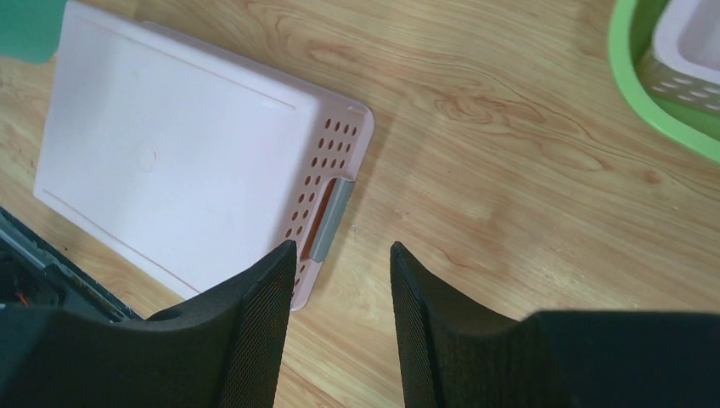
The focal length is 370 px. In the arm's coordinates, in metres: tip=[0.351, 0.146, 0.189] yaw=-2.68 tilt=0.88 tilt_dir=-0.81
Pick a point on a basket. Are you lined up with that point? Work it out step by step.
Basket: pixel (203, 150)
Spot straight below the gripper: (417, 217)
Error right in the picture ≈ -0.148 m
Error up in the picture ≈ 0.053 m
Picture right, in the arm's axes = (cos(yaw), sin(yaw)) = (cos(-2.68), sin(-2.68)) = (-0.895, -0.445)
Picture up, in the arm's axes = (-sin(yaw), cos(yaw)) = (0.445, -0.895)
Move = error right × picture right + error up × picture up = -0.148 × (-0.895, -0.445) + 0.053 × (0.445, -0.895) = (0.156, 0.018) m
Goal = tip + move = (0.351, 0.146) + (0.156, 0.018) = (0.507, 0.164) m
Length of the move = √(0.156² + 0.018²) = 0.157 m
Lined up (within 0.02 m)? 0.157 ≥ 0.02, so no
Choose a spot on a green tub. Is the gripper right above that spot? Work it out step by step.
Green tub: pixel (681, 127)
Spot straight below the gripper: (417, 217)
Error right in the picture ≈ 0.146 m
Error up in the picture ≈ 0.056 m
Picture right, in the arm's axes = (cos(yaw), sin(yaw)) = (cos(-2.68), sin(-2.68)) = (-0.895, -0.445)
Picture up, in the arm's axes = (-sin(yaw), cos(yaw)) = (0.445, -0.895)
Move = error right × picture right + error up × picture up = 0.146 × (-0.895, -0.445) + 0.056 × (0.445, -0.895) = (-0.106, -0.115) m
Goal = tip + move = (0.351, 0.146) + (-0.106, -0.115) = (0.245, 0.031) m
Length of the move = √((-0.106)² + (-0.115)²) = 0.156 m
Lined up (within 0.02 m)? 0.156 ≥ 0.02, so no
